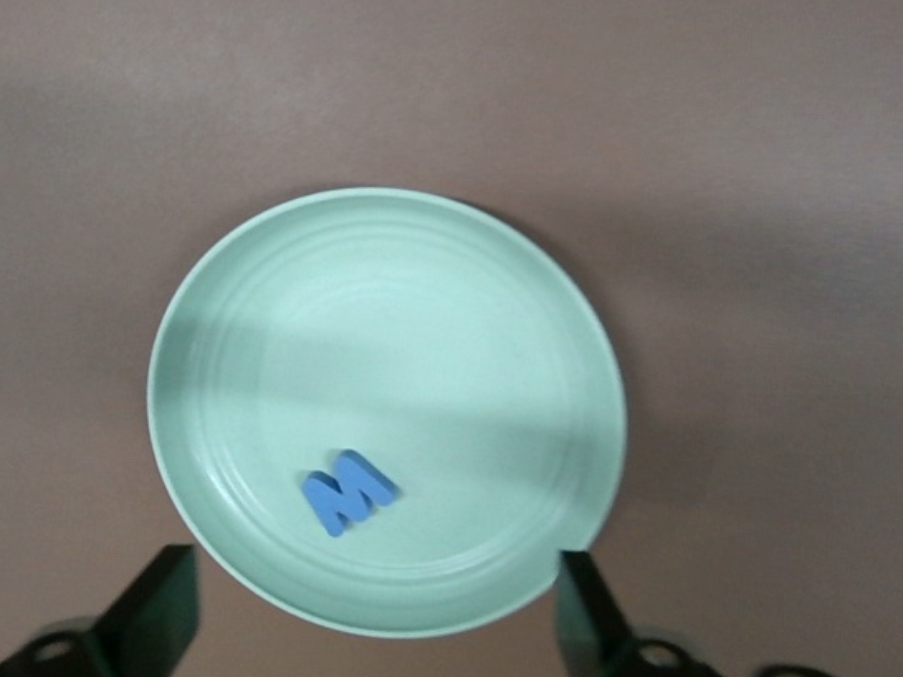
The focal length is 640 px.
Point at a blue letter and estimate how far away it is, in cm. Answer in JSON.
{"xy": [346, 492], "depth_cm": 29.3}
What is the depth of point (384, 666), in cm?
33.0
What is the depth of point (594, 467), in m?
0.264
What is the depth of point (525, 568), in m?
0.281
